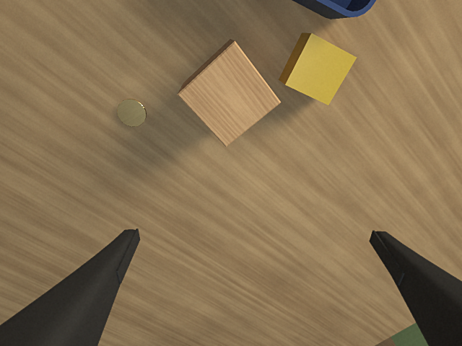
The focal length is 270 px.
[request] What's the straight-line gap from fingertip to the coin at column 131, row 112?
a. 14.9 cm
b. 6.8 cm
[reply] a
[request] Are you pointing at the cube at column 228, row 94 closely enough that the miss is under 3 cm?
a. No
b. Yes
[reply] a
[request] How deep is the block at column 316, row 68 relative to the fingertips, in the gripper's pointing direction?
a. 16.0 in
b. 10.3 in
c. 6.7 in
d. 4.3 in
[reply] d
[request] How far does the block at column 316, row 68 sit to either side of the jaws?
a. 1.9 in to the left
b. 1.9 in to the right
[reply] b
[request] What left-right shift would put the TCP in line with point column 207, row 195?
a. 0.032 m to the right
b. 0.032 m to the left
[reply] b
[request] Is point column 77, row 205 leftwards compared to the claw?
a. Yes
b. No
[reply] a
